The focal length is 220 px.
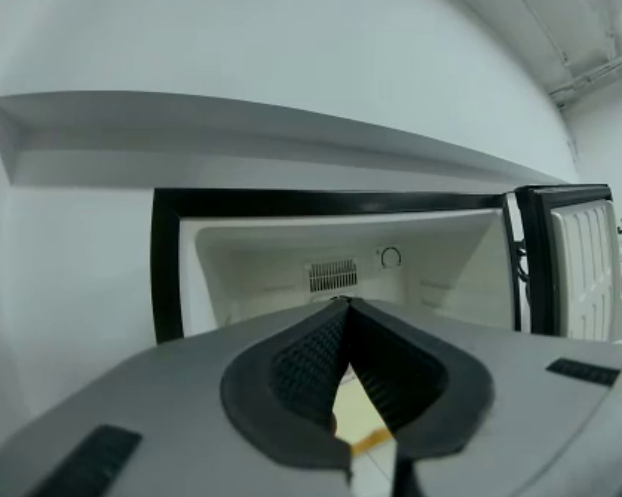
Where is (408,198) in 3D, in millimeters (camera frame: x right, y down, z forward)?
(96, -47, 203)

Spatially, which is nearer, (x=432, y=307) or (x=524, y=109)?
(x=432, y=307)

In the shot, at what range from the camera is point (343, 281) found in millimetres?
405

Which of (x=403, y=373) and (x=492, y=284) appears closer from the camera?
(x=403, y=373)

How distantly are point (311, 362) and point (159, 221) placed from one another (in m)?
0.136

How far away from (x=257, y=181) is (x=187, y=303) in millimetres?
404

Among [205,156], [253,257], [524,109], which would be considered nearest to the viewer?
[253,257]

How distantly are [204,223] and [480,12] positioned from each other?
2575 millimetres

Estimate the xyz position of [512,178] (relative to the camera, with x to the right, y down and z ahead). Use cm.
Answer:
(124.1, -37.0, 100.4)

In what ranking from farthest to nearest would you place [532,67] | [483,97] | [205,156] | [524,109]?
[532,67] → [524,109] → [483,97] → [205,156]

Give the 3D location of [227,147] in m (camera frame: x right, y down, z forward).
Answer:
(-0.203, -0.229, 0.482)

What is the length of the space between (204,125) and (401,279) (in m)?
0.535

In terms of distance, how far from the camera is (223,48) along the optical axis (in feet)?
1.109

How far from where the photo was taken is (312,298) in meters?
0.389

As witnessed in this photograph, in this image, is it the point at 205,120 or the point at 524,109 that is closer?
the point at 205,120

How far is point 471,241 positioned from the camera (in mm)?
293

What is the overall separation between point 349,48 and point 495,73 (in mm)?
1213

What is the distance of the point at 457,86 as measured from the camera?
0.623m

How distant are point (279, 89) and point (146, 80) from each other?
26.2cm

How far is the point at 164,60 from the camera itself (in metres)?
0.301

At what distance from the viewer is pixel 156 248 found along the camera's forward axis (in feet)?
0.483

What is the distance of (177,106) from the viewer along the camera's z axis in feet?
1.144

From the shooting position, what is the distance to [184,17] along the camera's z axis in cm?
30.1
